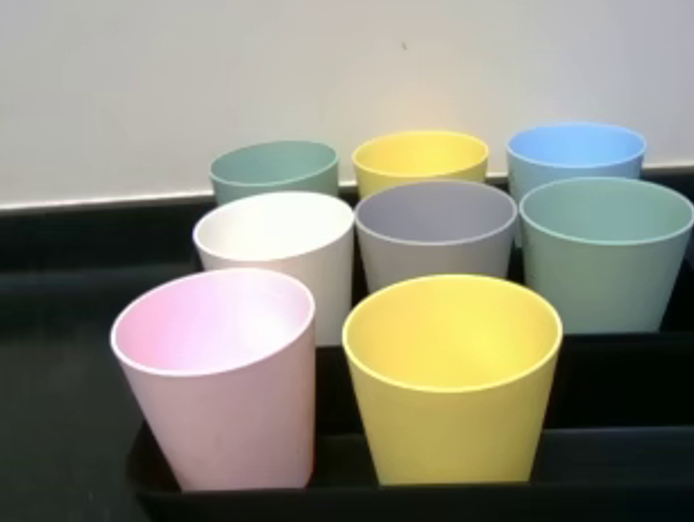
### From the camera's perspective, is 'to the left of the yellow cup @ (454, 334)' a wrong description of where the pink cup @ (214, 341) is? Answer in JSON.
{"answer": "no"}

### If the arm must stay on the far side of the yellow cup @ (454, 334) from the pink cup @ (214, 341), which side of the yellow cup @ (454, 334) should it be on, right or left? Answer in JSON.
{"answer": "right"}

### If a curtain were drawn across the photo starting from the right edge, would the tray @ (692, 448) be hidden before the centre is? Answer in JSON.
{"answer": "yes"}

